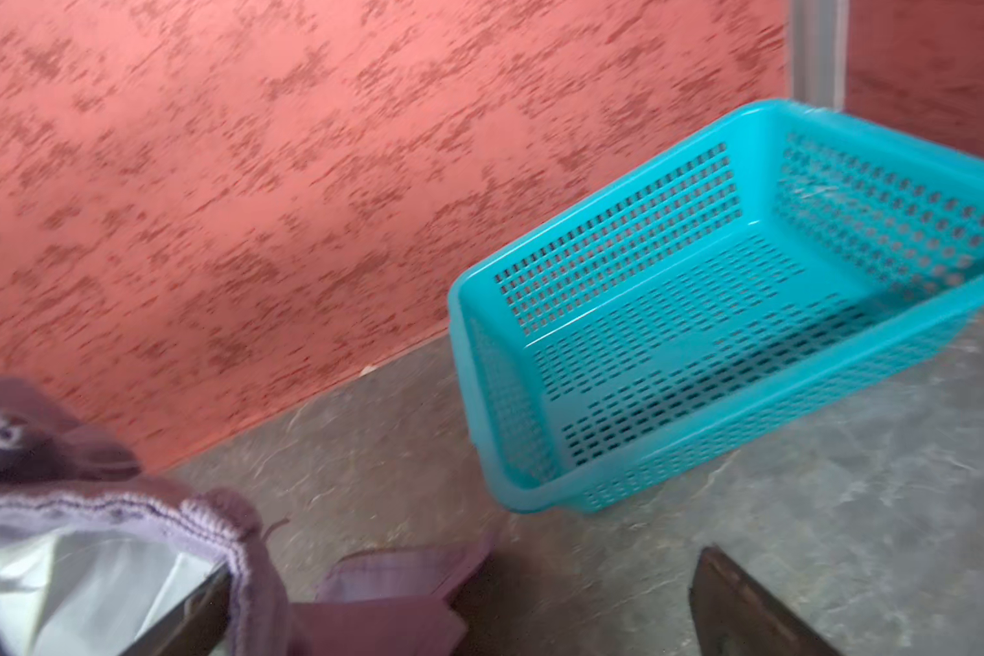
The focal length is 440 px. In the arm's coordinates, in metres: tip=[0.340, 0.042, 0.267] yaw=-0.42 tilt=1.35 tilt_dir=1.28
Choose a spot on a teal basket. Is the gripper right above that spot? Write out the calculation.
Teal basket: at (787, 261)
Where the gripper would land: below the picture
Offset right in the picture ≈ 0.200 m
Offset up in the picture ≈ 0.315 m
Picture right, in the arm's axes = (cos(yaw), sin(yaw)) = (cos(-0.42), sin(-0.42)) = (0.913, -0.408)
Picture up, in the arm's axes = (-sin(yaw), cos(yaw)) = (0.408, 0.913)
Move = offset right × picture right + offset up × picture up = 0.200 × (0.913, -0.408) + 0.315 × (0.408, 0.913) = (0.311, 0.206) m
Goal = tip + move = (0.340, 0.042) + (0.311, 0.206) = (0.651, 0.248) m
Length of the move = √(0.311² + 0.206²) = 0.373 m
Lined up (within 0.02 m)? 0.373 ≥ 0.02, so no
